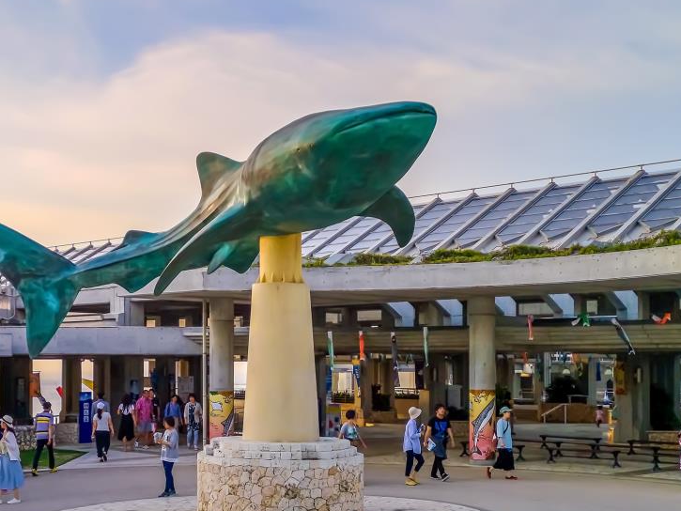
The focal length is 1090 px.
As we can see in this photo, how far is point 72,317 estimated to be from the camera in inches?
1759

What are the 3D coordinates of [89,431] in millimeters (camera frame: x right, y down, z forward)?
(-6919, 4861, 29744)

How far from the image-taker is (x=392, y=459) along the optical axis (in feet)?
83.5

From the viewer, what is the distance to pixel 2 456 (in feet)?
58.3

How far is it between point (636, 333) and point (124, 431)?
12748 mm

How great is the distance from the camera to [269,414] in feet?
48.4

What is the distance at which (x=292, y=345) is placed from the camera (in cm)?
1488

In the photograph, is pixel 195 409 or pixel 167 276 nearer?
pixel 167 276

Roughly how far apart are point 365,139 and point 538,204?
22.8 meters

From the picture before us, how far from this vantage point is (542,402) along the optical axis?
45.1 meters

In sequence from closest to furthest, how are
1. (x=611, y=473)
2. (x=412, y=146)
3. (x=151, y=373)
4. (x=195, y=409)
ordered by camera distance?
(x=412, y=146), (x=611, y=473), (x=195, y=409), (x=151, y=373)

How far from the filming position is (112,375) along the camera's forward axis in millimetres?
36169

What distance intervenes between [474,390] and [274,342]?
1066cm

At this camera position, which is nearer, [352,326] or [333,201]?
[333,201]

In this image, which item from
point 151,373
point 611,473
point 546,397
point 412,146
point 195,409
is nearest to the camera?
point 412,146

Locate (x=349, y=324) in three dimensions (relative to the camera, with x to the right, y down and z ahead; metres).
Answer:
(0.29, 2.17, 34.35)

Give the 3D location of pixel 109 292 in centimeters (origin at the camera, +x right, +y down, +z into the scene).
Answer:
(-815, 131, 3809)

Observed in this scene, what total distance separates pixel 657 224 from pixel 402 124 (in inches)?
748

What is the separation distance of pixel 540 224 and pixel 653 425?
255 inches

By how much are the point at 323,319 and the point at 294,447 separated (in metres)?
22.5

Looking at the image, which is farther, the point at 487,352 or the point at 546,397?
the point at 546,397

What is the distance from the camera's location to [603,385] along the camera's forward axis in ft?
193

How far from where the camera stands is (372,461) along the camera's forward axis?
25.0 metres
